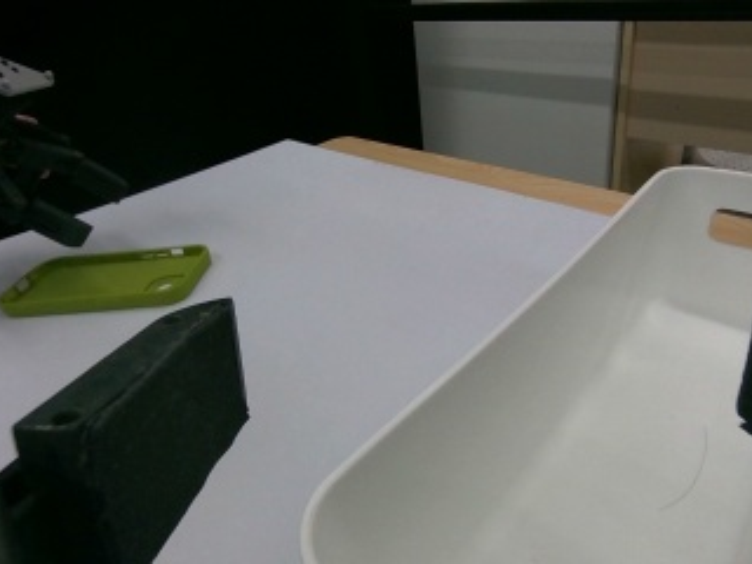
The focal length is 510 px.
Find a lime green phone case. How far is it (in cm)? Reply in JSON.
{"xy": [137, 278], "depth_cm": 42.9}
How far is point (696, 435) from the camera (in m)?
0.247
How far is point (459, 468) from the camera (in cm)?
18.7
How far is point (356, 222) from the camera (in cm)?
48.9
